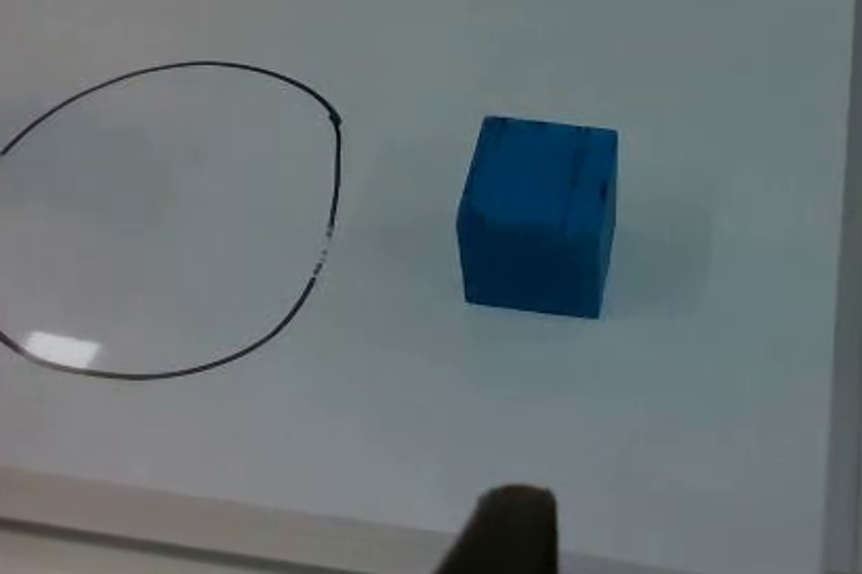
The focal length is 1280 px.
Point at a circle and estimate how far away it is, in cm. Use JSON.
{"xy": [154, 219], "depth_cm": 49.9}
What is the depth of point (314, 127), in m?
0.532
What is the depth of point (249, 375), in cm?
45.4
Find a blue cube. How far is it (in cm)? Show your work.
Pixel: (541, 215)
Endpoints: (525, 309), (547, 123)
Size in the image = √((547 − 525)² + (309 − 123)²) = 187 px
True size ≈ 6.8 cm
Distance = focal length × true size ÷ size in the image = 1280 × 6.8 ÷ 187 = 46.5 cm
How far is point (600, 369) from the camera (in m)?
0.456
